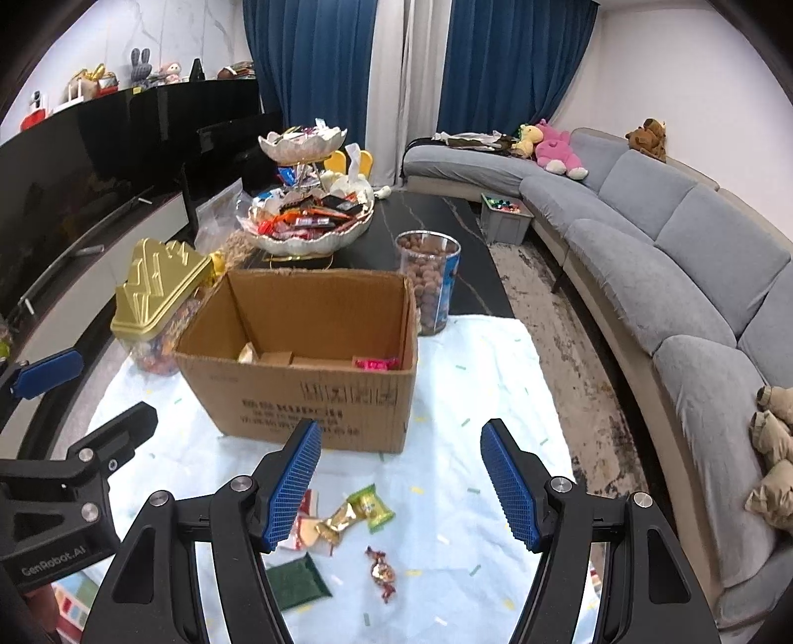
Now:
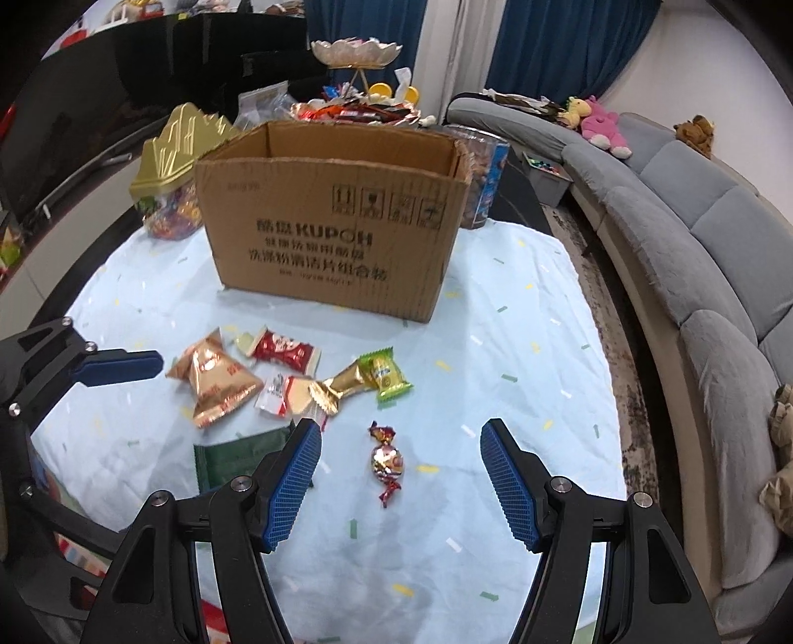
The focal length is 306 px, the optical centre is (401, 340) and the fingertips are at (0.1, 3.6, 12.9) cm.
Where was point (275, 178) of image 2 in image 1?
[249, 376]
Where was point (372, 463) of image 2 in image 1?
[372, 575]
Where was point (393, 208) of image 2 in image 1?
[354, 395]
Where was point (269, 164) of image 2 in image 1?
[242, 365]
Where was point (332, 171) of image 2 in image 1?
[297, 374]
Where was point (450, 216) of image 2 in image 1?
[403, 396]
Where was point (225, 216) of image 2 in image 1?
[212, 394]
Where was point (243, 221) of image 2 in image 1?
[230, 399]
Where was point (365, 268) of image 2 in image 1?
[340, 429]
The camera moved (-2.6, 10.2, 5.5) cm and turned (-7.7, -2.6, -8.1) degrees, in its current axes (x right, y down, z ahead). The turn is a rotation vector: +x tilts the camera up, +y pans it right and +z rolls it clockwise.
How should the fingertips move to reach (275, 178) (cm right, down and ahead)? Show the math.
Match in image 1: (249, 376)
Lens distortion: too large to triangulate
Estimated depth ≈ 19.3 cm
Right of the camera ≈ -9.5 cm
Down from the camera ≈ -12.2 cm
Offset = (right, down, depth) - fingertips = (-9.5, -12.2, 19.3) - (0.1, 3.6, 12.9) = (-9.6, -15.8, 6.4) cm
Between the fingers? no
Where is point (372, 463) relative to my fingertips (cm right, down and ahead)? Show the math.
Match in image 1: (372, 575)
Lens distortion: too large to triangulate
Estimated depth ≈ 20.6 cm
Right of the camera ≈ -2.0 cm
Down from the camera ≈ 8.8 cm
Offset = (right, down, depth) - fingertips = (-2.0, 8.8, 20.6) - (0.1, 3.6, 12.9) = (-2.1, 5.2, 7.7) cm
Between the fingers? no
